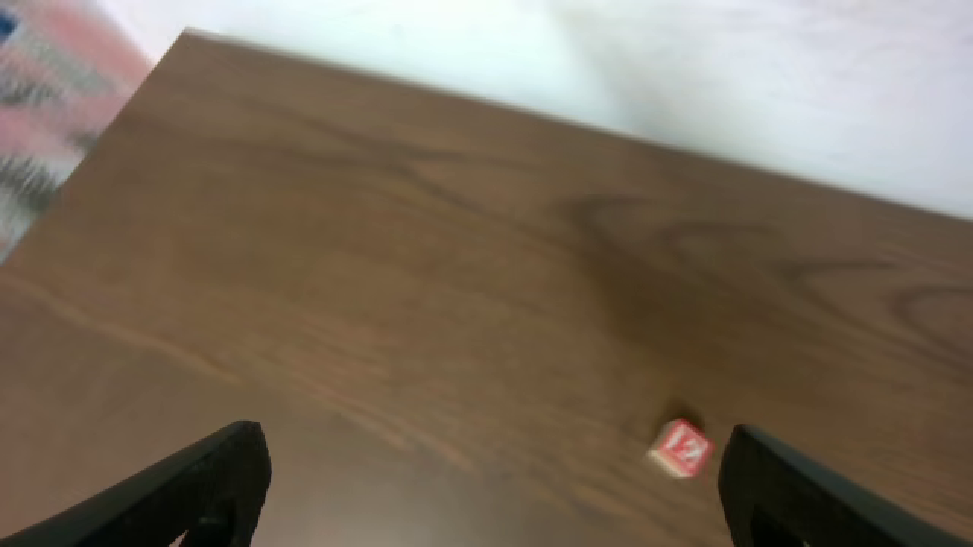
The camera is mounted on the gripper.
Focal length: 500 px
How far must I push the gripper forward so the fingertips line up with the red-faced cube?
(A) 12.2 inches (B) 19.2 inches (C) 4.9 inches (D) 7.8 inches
(D) 7.8 inches
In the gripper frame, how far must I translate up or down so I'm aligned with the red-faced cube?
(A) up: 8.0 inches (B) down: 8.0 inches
(B) down: 8.0 inches
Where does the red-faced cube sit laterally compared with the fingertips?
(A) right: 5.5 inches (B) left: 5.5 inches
(A) right: 5.5 inches
